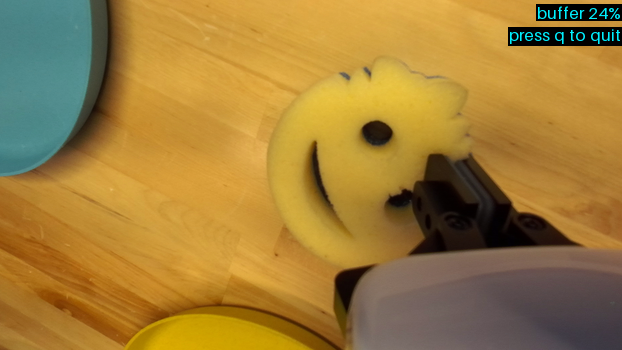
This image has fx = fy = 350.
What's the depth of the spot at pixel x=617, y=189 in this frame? approx. 0.170m
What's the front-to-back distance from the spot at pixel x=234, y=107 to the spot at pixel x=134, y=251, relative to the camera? approx. 0.065m
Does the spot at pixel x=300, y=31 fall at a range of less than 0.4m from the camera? yes
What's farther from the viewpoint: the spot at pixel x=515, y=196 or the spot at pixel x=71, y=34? the spot at pixel x=71, y=34
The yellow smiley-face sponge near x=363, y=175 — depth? approx. 0.164m
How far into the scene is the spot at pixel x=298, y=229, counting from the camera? approx. 0.182m
